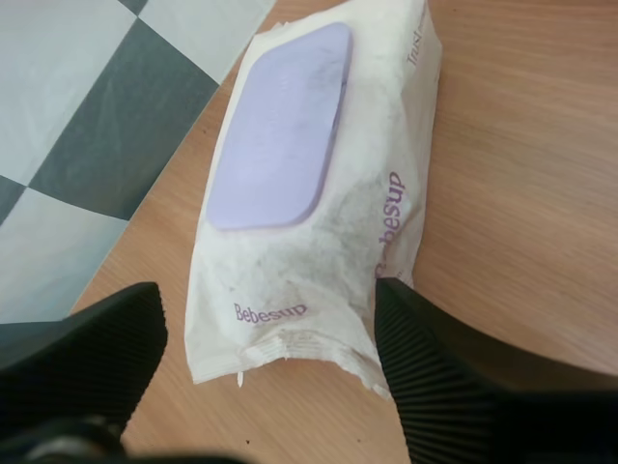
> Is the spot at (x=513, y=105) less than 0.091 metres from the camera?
no
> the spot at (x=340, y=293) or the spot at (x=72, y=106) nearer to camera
the spot at (x=340, y=293)
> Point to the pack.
(x=291, y=290)
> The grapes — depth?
not in frame
